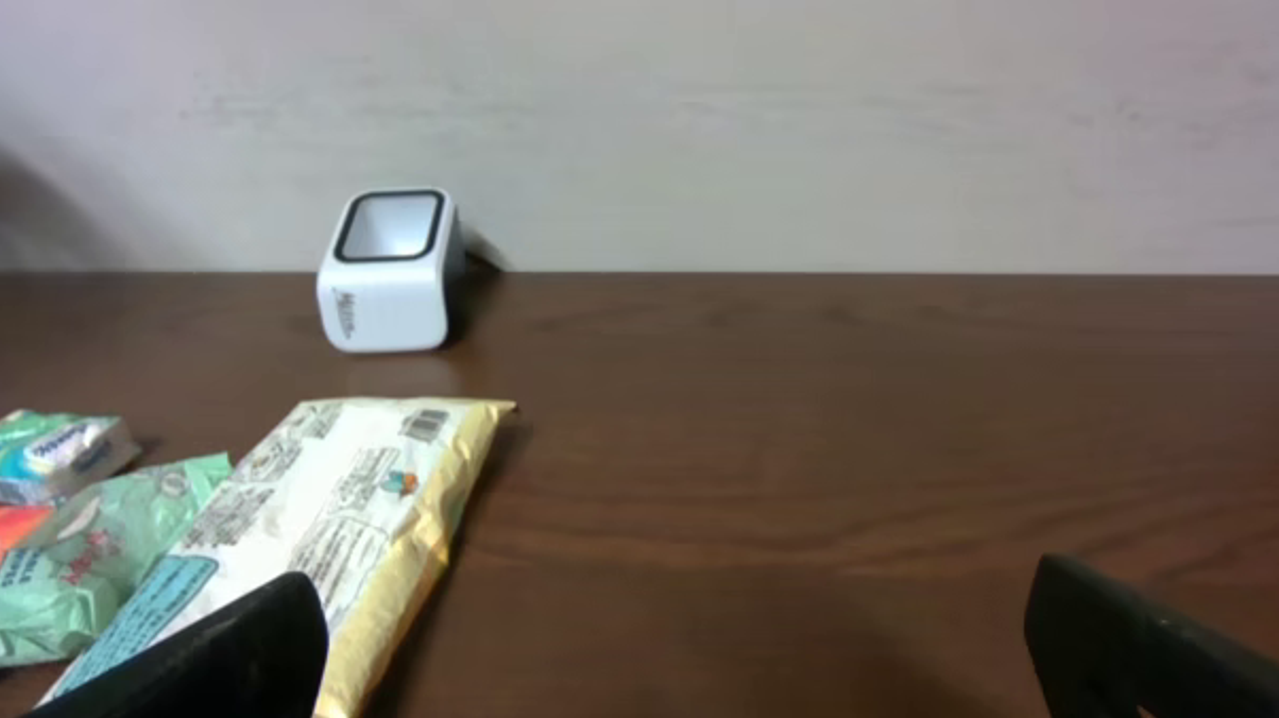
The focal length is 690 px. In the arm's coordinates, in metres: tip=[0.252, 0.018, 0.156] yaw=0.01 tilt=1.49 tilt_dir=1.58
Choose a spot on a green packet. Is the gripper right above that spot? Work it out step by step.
Green packet: pixel (66, 576)
Spot straight below the gripper: below the image
Offset right in the image ≈ -0.243 m
Offset up in the image ≈ 0.132 m
Image right, in the arm's axes = (cos(yaw), sin(yaw)) = (cos(0.01), sin(0.01)) = (1.000, 0.010)
Image up, in the arm's axes = (-sin(yaw), cos(yaw)) = (-0.010, 1.000)
Move = offset right * image right + offset up * image up = -0.243 * (1.000, 0.010) + 0.132 * (-0.010, 1.000) = (-0.244, 0.130) m
Target = tip + move = (0.252, 0.018) + (-0.244, 0.130) = (0.008, 0.148) m
Length of the move = sqrt((-0.244)^2 + 0.130^2) = 0.276 m
Lined up (within 0.02 m)? 0.276 >= 0.02, so no
